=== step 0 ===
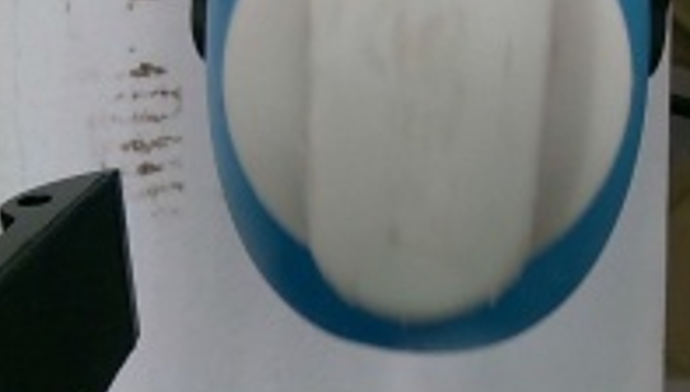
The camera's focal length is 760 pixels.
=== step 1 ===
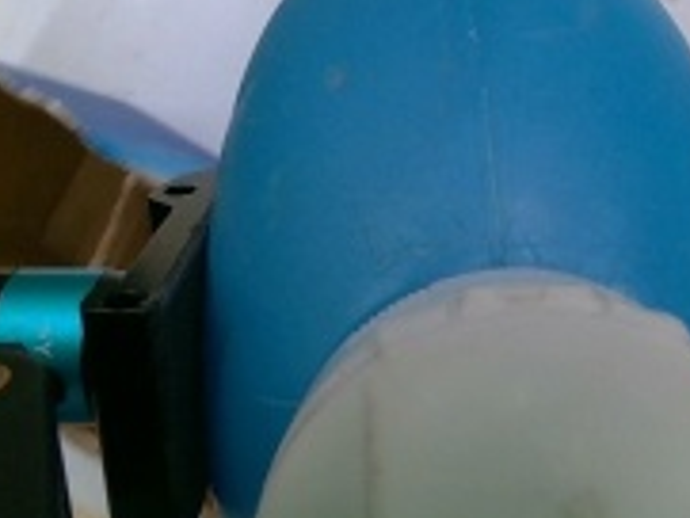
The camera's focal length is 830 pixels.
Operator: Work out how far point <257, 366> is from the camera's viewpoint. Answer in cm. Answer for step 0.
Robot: 36.3
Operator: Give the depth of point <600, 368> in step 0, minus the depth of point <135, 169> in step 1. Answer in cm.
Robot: 4.8
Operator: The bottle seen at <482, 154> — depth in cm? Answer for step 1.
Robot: 8.4
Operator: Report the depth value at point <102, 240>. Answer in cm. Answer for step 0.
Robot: 10.0
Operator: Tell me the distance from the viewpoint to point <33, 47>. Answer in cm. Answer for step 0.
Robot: 36.1
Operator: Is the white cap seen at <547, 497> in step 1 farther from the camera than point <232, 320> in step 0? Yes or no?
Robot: No.
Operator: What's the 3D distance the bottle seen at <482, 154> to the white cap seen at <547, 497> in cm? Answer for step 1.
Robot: 3.9
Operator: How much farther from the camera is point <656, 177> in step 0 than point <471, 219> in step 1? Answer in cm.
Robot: 25.7
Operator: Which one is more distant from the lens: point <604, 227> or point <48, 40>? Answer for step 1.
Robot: point <48, 40>
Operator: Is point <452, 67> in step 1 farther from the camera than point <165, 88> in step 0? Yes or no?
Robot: No.
